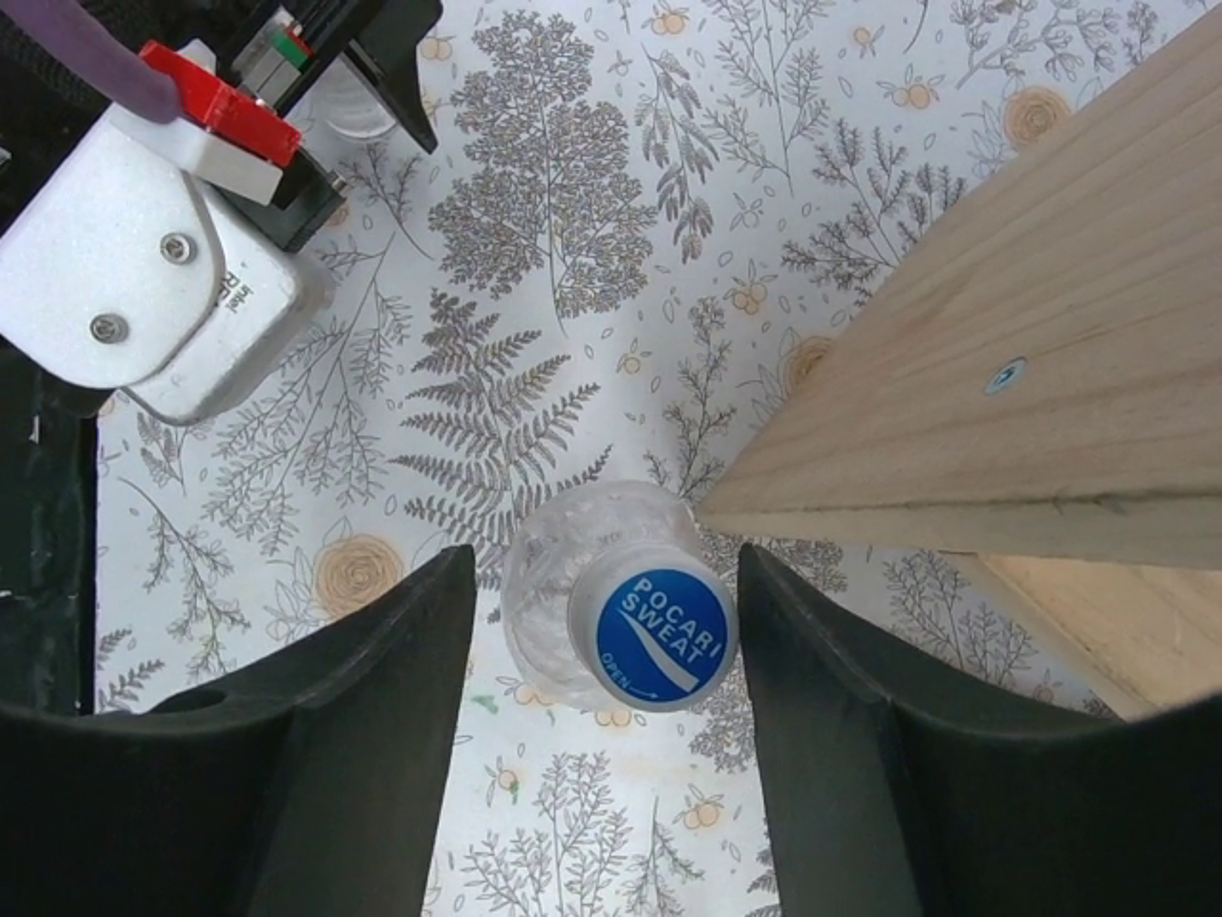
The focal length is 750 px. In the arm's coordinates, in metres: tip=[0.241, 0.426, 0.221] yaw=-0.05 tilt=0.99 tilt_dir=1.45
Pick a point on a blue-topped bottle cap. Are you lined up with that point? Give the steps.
Blue-topped bottle cap: pixel (652, 612)
Spot straight below the gripper: (604, 563)
Gap right in the image ≈ 0.007 m
Gap up in the image ≈ -0.009 m
Image right, in the arm's axes = (cos(yaw), sin(yaw)) = (cos(-0.05), sin(-0.05)) = (0.999, -0.050)
Image up, in the arm's axes = (-sin(yaw), cos(yaw)) = (0.050, 0.999)
Move = gap right × image right + gap up × image up = 0.007 × (0.999, -0.050) + (-0.009) × (0.050, 0.999) = (0.007, -0.009) m
Goal = tip + move = (0.241, 0.426) + (0.007, -0.009) = (0.248, 0.417) m
Distance to move = √(0.007² + (-0.009)²) = 0.011 m
Lined up (within 0.02 m)? 0.011 < 0.02, so yes
